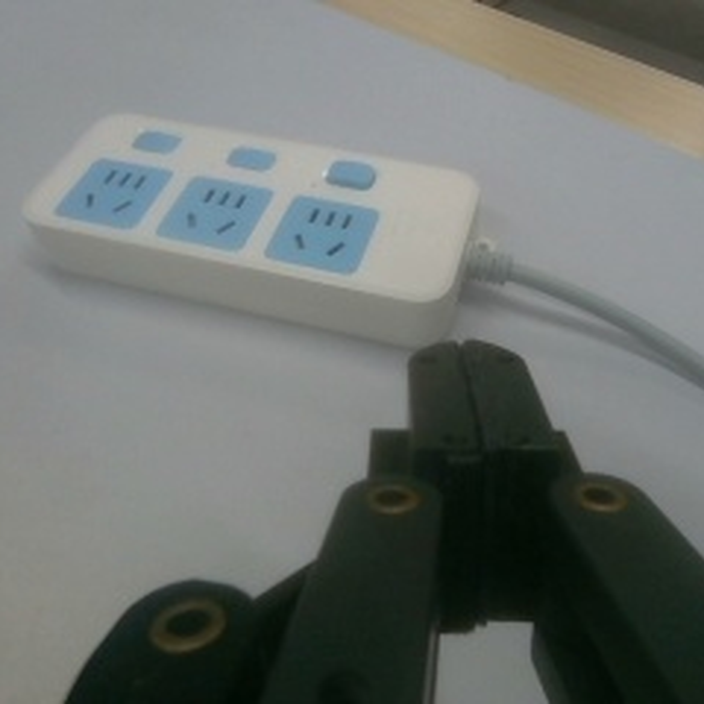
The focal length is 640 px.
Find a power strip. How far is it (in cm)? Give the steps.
Location: (303, 233)
Edges: (44, 181), (462, 264)
Size in the image = √((462 − 44)² + (264 − 181)²) = 426 px
True size ≈ 16.6 cm
Depth = focal length × true size ÷ size in the image = 640 × 16.6 ÷ 426 = 24.9 cm
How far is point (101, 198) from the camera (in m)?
0.243
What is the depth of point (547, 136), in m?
0.317
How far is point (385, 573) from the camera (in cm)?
6.2
